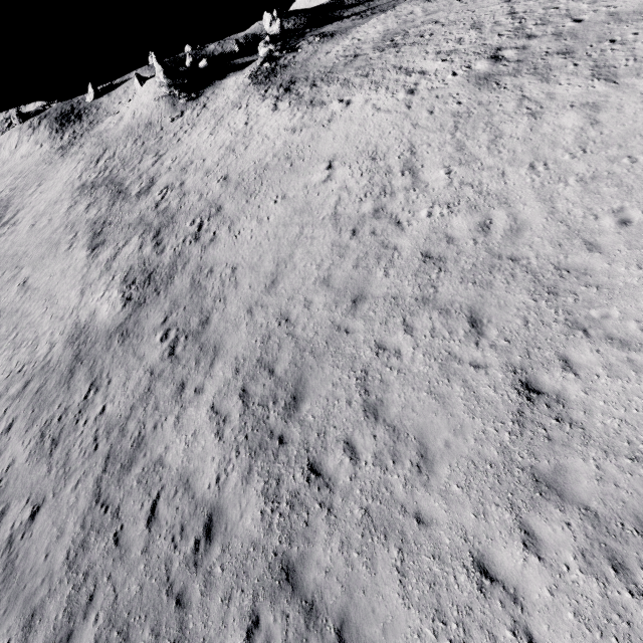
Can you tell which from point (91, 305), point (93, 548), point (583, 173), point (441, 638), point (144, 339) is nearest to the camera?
point (441, 638)

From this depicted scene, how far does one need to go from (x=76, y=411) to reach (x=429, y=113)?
2225cm

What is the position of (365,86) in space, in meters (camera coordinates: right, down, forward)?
(3.13, -16.79, 23.02)

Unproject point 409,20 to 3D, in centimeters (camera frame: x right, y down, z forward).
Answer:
(835, -2858, 3053)

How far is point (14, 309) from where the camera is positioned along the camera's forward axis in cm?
2108

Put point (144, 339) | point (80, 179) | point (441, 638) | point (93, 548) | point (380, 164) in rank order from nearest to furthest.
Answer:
point (441, 638)
point (93, 548)
point (144, 339)
point (380, 164)
point (80, 179)

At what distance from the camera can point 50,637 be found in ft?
25.3

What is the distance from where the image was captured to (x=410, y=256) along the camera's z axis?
12.2 meters

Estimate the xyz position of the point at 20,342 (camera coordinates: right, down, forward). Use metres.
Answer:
(-16.96, 1.16, 18.12)

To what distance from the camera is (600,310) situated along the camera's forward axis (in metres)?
8.41

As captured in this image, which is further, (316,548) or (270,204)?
(270,204)

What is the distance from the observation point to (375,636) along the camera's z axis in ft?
19.7

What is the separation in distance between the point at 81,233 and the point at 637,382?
107 feet

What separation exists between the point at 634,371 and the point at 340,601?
26.7 feet

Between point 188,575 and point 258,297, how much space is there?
928 centimetres

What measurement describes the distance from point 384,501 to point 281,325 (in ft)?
22.9

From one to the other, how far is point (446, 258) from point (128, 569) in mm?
13139

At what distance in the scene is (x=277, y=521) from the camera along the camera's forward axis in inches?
310

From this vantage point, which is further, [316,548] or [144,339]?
[144,339]

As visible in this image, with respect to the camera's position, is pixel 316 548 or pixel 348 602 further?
pixel 316 548

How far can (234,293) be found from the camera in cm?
1434

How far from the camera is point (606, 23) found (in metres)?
15.5

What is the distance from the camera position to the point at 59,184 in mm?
37812
